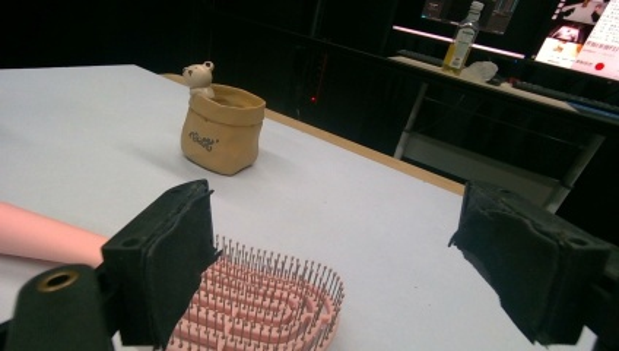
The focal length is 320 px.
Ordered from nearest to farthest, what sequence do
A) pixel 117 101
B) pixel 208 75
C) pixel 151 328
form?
1. pixel 151 328
2. pixel 208 75
3. pixel 117 101

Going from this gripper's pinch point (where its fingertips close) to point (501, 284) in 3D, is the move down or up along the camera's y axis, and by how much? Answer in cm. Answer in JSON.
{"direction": "down", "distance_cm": 1.9}

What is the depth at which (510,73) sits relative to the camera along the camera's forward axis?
1386mm

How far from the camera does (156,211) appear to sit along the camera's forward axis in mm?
78

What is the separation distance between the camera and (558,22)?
4.173 ft

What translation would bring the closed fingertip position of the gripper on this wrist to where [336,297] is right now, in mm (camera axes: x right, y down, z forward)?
(10, 78, 108)

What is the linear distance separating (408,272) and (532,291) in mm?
212

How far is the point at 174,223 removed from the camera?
7.3 centimetres

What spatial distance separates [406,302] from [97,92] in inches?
19.60

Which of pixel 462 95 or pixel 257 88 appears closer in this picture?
pixel 462 95

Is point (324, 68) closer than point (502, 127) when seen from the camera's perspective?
No

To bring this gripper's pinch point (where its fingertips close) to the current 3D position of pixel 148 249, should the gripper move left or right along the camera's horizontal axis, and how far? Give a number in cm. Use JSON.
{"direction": "left", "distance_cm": 4.1}

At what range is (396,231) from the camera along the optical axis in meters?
0.317

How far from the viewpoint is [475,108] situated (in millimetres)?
1546

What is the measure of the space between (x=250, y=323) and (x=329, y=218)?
5.75 inches

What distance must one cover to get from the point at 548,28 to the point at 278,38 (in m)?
1.106

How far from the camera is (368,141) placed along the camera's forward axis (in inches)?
71.32

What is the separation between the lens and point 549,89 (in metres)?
1.297

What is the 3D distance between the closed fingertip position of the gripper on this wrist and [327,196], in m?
0.236

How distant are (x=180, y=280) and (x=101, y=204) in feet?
0.751

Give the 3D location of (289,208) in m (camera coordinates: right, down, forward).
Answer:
(-0.019, 0.033, 0.312)

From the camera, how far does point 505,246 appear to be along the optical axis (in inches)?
2.84

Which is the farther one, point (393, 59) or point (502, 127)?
point (502, 127)

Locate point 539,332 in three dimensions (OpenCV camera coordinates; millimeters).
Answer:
(47, 32, 64)

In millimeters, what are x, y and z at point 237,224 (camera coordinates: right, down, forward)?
(-62, 42, 273)

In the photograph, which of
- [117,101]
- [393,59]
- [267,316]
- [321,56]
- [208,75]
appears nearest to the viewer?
[267,316]

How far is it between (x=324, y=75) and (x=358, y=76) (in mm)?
208
